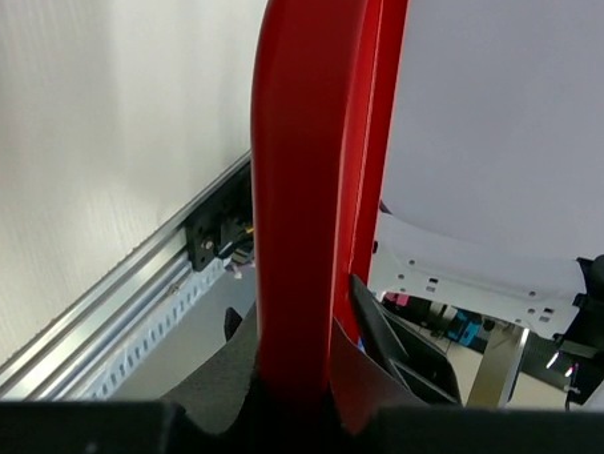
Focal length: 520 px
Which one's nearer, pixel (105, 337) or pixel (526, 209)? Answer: pixel (105, 337)
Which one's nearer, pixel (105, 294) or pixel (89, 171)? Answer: pixel (89, 171)
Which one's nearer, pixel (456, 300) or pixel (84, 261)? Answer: pixel (84, 261)
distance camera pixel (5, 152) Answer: 27.6 centimetres
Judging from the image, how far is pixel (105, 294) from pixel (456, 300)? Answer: 30.7 centimetres
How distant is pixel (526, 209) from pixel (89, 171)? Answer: 63.2 centimetres
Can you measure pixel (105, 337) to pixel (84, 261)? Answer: 8.6 centimetres
